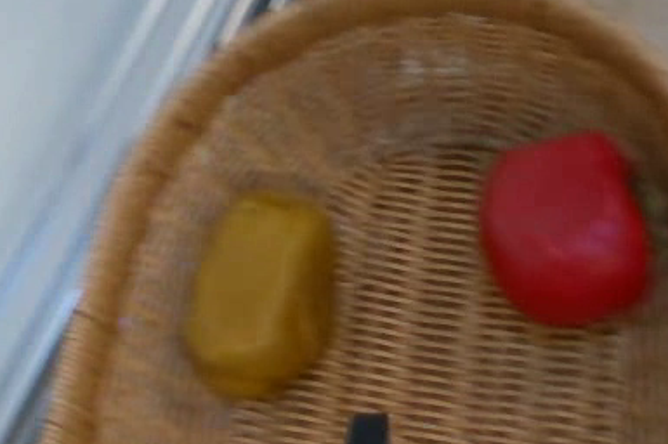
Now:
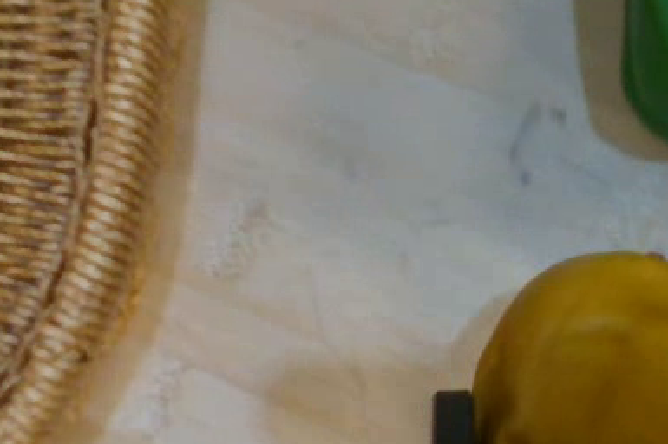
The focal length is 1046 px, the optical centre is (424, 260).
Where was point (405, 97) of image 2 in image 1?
out of view
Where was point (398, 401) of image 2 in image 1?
out of view
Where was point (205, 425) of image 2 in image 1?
out of view
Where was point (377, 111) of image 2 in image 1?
out of view
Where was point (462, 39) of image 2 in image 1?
out of view
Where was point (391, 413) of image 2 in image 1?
out of view
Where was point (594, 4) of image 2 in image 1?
out of view
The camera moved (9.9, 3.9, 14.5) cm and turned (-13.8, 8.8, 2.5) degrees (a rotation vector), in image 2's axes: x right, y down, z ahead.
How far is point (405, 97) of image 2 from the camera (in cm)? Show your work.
Match in image 1: out of view, so can't triangulate
Depth ≈ 27.4 cm
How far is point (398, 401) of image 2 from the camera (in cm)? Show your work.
Match in image 1: out of view, so can't triangulate
Depth ≈ 26.3 cm
